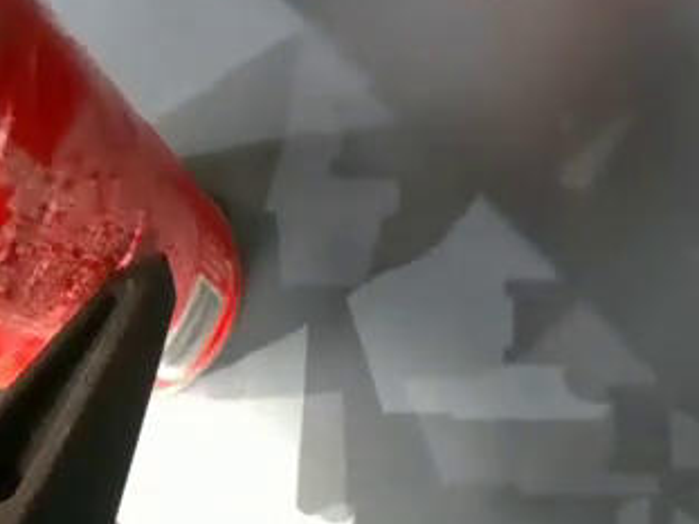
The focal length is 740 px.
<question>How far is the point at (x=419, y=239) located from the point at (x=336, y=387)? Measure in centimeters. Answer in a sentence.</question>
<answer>The direct distance between the point at (x=419, y=239) and the point at (x=336, y=387) works out to 5.0 cm.</answer>
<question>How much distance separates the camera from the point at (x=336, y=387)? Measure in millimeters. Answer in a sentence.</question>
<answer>The point at (x=336, y=387) is at a depth of 207 mm.</answer>
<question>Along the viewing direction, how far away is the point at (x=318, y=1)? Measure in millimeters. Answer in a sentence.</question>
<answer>The camera sees the point at (x=318, y=1) at a depth of 240 mm.</answer>
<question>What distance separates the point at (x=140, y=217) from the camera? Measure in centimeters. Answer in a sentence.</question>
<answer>From the lens, the point at (x=140, y=217) is about 14.7 cm away.</answer>
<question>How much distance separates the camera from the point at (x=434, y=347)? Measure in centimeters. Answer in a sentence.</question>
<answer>The point at (x=434, y=347) has a depth from the camera of 21.0 cm.</answer>
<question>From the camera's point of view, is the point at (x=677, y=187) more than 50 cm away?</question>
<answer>No.</answer>
